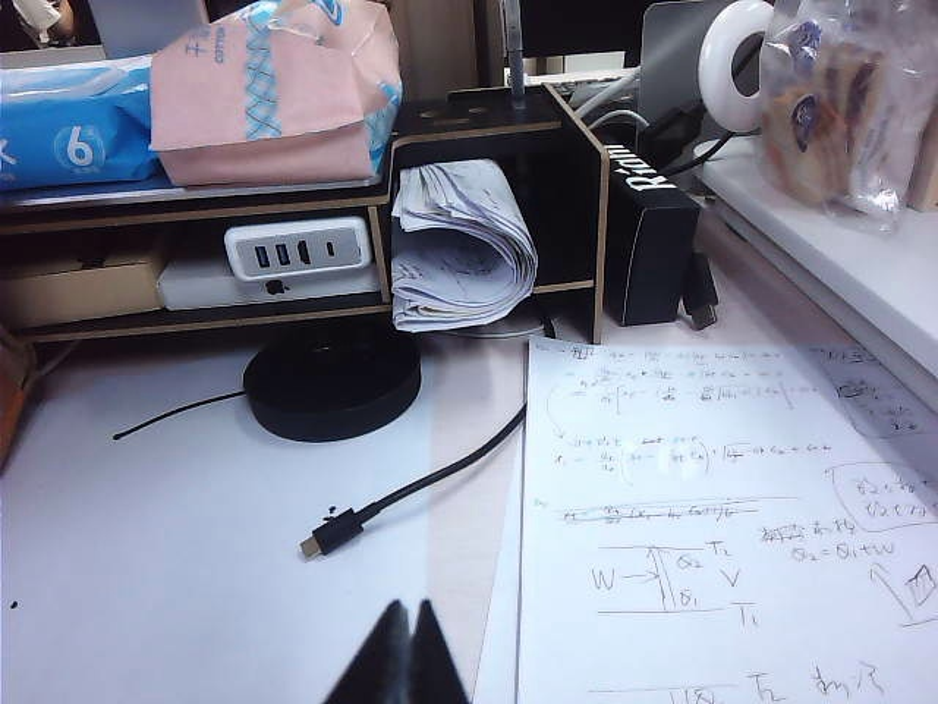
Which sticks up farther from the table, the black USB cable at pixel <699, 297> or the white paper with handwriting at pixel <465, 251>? The white paper with handwriting.
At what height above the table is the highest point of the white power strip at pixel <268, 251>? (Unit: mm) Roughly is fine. Approx. 91mm.
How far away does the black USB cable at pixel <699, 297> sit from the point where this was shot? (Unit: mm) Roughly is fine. Approx. 423mm.
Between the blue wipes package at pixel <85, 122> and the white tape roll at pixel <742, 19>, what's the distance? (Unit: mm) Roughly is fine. Approx. 417mm.
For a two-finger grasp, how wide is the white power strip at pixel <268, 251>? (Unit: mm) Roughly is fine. Approx. 30mm.
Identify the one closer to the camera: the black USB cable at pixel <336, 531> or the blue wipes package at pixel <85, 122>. The black USB cable.
